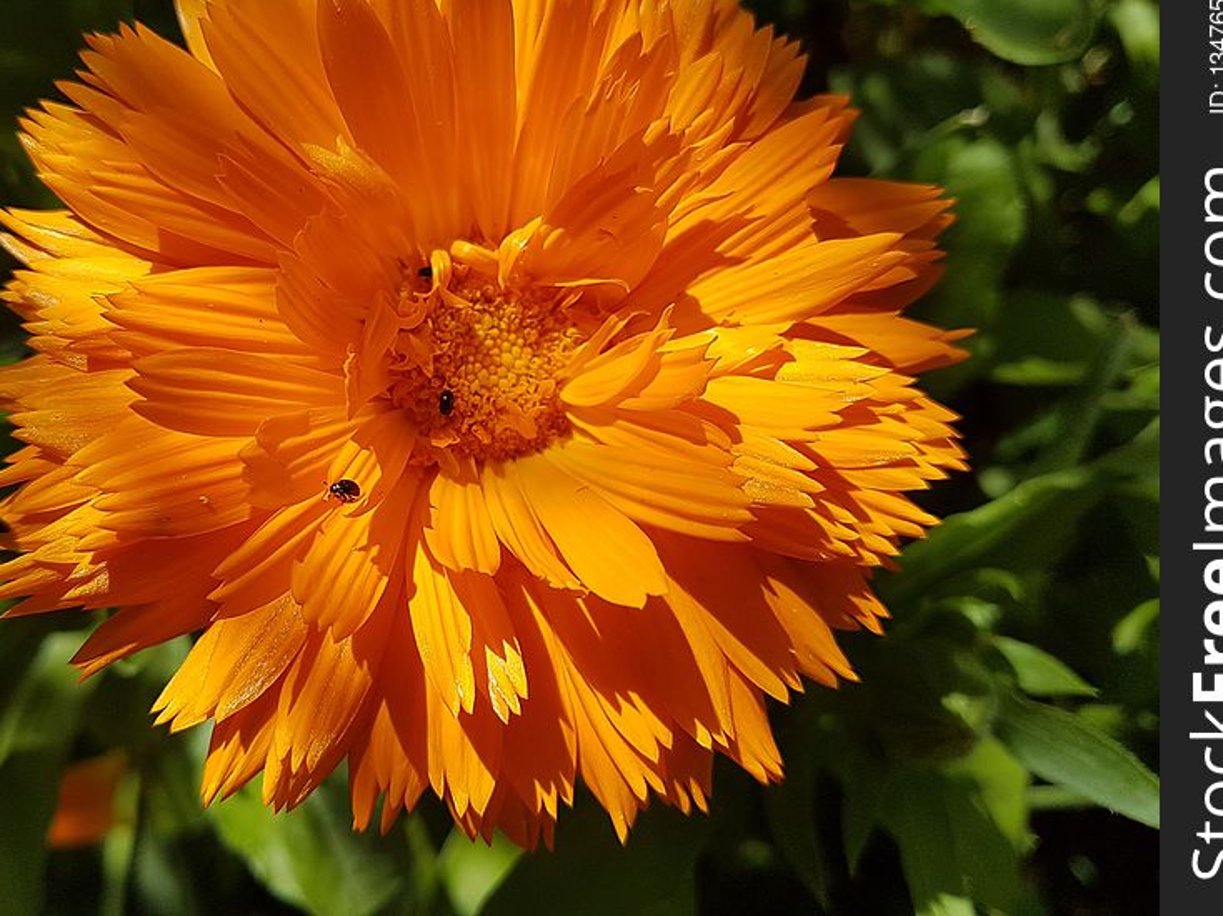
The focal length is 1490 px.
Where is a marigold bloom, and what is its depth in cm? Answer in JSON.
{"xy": [87, 800], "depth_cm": 19.5}
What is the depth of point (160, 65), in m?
0.15
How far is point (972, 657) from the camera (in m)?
0.16
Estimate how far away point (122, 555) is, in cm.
14.1
